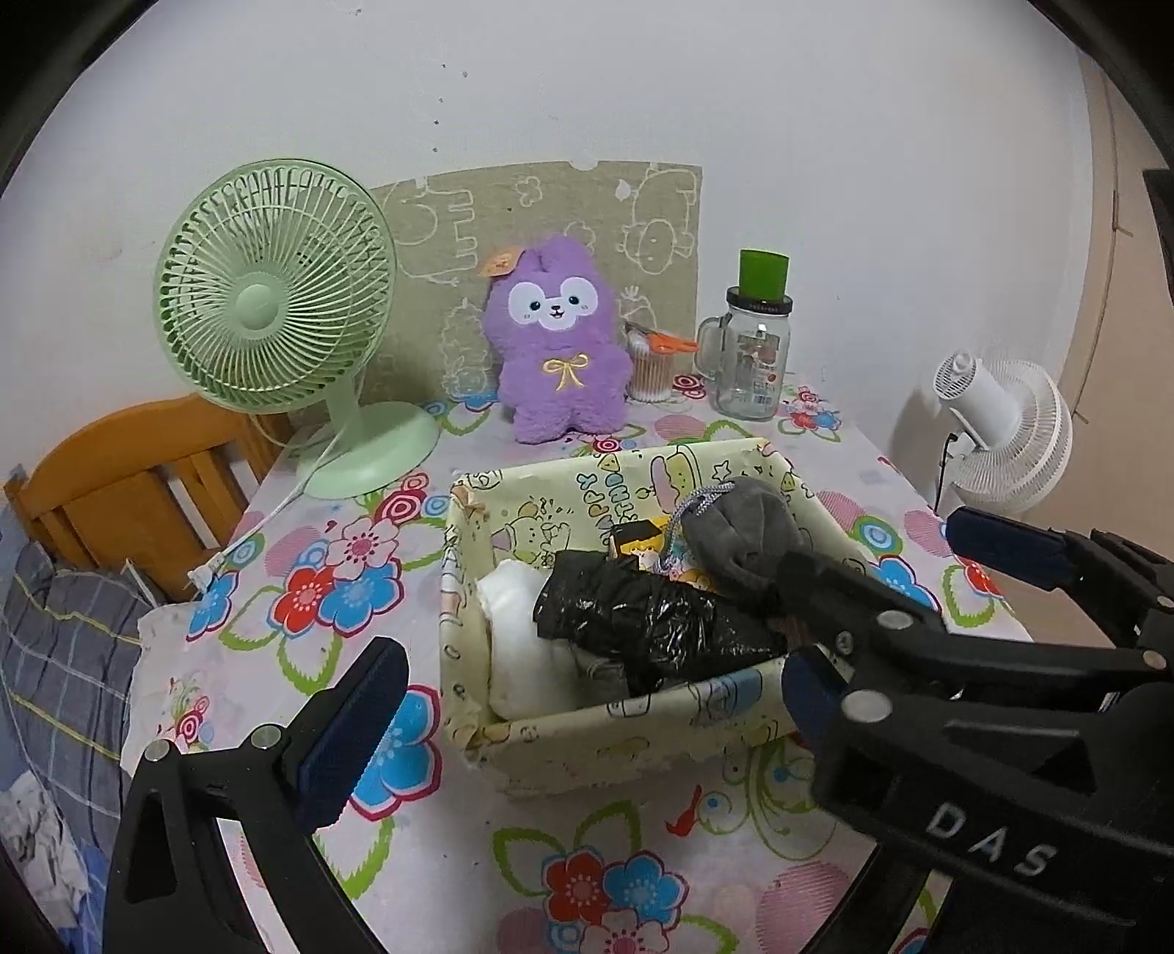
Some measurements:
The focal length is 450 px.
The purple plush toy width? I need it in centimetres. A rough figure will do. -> About 12cm.
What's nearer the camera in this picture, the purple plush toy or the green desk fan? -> The green desk fan is the nearer one.
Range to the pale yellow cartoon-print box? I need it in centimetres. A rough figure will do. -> 26cm, roughly.
